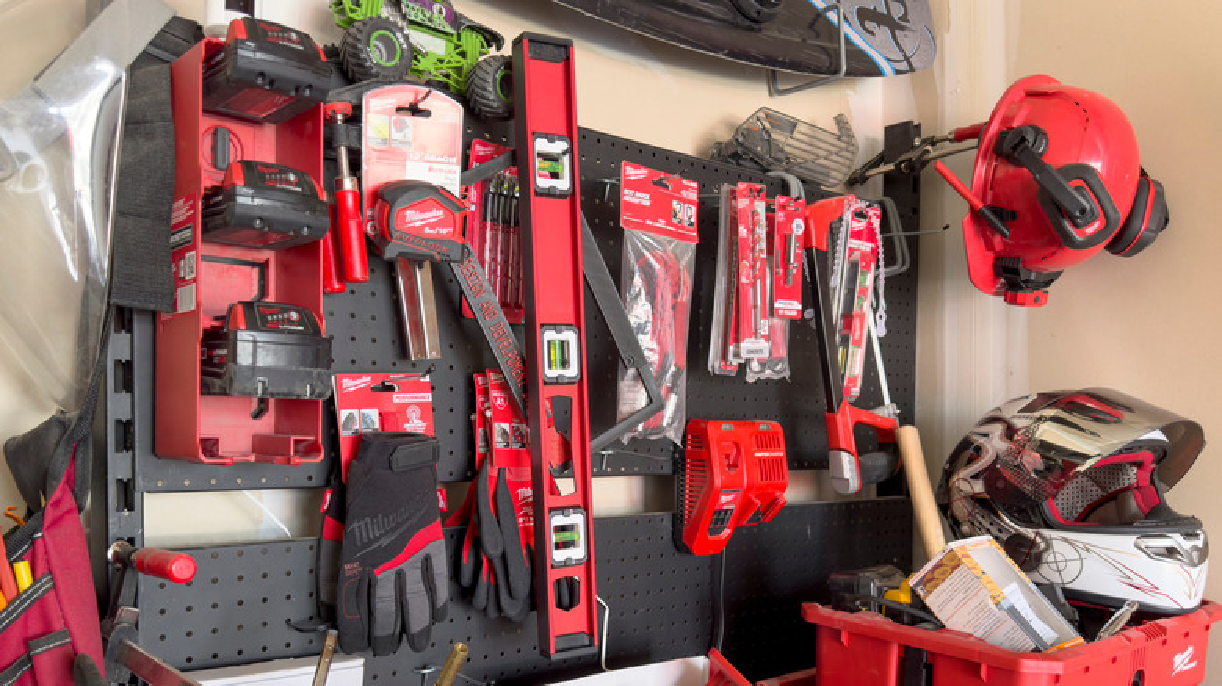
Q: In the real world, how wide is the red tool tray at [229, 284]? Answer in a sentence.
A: Edge to edge, the red tool tray at [229, 284] spans 0.4 feet.
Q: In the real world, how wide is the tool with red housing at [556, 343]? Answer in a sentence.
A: Edge to edge, the tool with red housing at [556, 343] spans 0.2 feet.
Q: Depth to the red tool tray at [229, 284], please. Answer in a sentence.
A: The distance between the lens and the red tool tray at [229, 284] is 3.7 feet.
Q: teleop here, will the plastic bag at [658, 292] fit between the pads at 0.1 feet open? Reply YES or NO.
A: NO.
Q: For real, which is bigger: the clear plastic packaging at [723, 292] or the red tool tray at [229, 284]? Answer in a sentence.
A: Between the red tool tray at [229, 284] and the clear plastic packaging at [723, 292], the bigger item is the red tool tray.
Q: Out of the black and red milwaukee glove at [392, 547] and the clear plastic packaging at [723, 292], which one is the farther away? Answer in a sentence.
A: Between the clear plastic packaging at [723, 292] and the black and red milwaukee glove at [392, 547], the one that lies farther from the camera is the clear plastic packaging.
